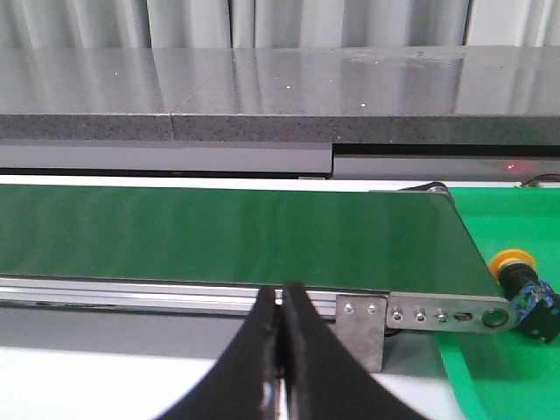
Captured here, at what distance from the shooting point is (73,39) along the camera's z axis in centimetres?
114.7

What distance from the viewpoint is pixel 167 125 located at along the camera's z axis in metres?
0.59

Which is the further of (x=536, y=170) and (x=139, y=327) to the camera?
(x=536, y=170)

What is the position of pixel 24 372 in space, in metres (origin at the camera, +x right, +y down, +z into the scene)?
(-0.188, 0.128, 0.322)

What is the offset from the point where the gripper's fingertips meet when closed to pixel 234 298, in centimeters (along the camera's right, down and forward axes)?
(-3.3, 3.7, 18.5)

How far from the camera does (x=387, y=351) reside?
333 mm

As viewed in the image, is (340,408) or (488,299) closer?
(340,408)

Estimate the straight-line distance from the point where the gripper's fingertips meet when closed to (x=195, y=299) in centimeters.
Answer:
20.2

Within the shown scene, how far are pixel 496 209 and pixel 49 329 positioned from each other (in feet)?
1.54

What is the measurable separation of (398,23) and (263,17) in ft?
1.07

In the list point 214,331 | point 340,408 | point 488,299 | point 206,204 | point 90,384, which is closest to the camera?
point 340,408

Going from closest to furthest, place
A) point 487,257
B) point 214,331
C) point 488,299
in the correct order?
1. point 488,299
2. point 214,331
3. point 487,257

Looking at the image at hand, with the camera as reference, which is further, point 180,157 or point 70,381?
point 180,157

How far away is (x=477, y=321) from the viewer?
0.931 ft

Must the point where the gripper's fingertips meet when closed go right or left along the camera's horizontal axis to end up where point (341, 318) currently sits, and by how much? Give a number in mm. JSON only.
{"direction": "right", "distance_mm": 41}

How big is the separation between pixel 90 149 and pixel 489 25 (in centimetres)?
94.7

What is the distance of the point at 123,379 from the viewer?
1.036 ft

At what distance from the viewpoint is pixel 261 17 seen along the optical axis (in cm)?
104.8

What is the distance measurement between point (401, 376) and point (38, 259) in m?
0.28

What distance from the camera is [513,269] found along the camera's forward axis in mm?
365

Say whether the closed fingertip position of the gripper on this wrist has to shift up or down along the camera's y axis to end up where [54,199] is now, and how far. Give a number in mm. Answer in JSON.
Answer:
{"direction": "up", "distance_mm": 33}

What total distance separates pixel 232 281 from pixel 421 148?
397mm

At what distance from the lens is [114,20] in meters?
1.11

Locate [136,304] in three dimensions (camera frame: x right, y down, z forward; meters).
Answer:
(-0.101, 0.076, 0.311)

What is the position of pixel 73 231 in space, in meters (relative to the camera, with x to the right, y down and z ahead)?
(-0.173, 0.027, 0.367)

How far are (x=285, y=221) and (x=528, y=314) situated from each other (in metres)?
0.20

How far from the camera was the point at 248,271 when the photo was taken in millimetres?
312
